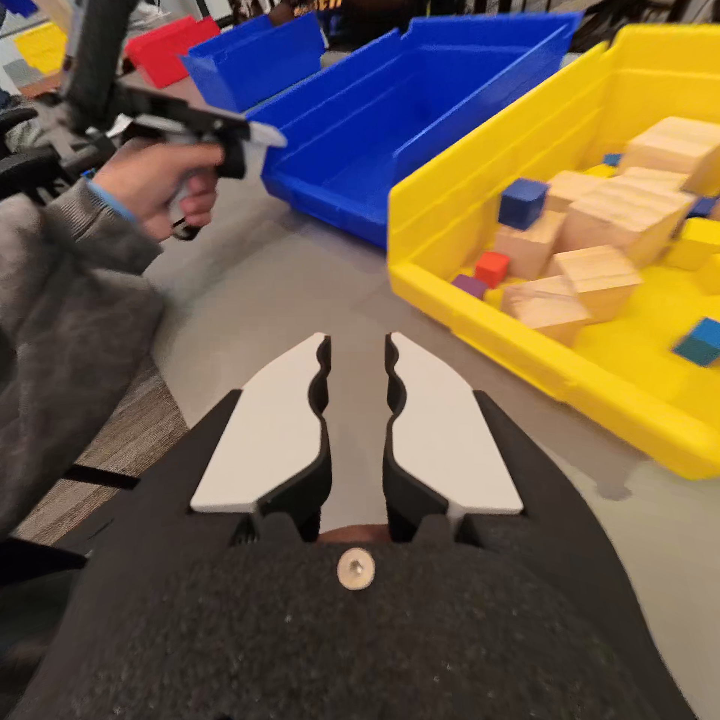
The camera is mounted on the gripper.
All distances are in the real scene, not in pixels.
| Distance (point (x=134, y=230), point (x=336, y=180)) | 0.255 meters |
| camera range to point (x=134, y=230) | 0.275 meters |
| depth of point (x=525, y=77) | 0.282 meters |
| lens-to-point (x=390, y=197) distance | 0.193 meters |
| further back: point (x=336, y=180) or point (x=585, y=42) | point (x=585, y=42) |
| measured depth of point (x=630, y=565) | 0.153 meters |
